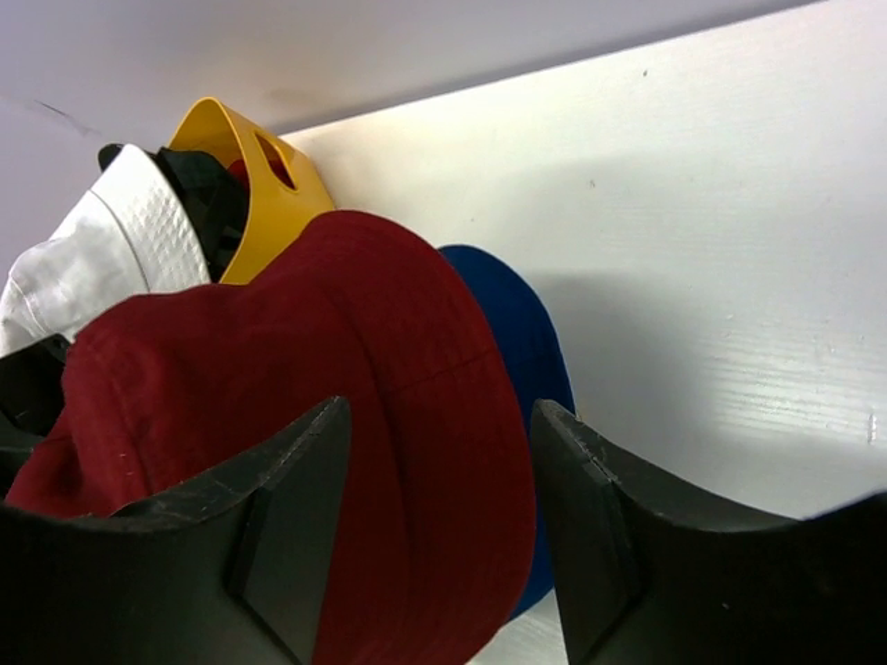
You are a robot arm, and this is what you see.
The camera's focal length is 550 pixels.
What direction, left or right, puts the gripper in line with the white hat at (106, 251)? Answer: Left, as far as I can tell.
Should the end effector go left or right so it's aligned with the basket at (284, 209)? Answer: Confirmed: left.
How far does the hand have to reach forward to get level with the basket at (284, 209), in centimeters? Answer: The basket at (284, 209) is 28.0 centimetres ahead.
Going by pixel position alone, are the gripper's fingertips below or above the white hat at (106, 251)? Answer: In the photo, the gripper's fingertips are below the white hat at (106, 251).
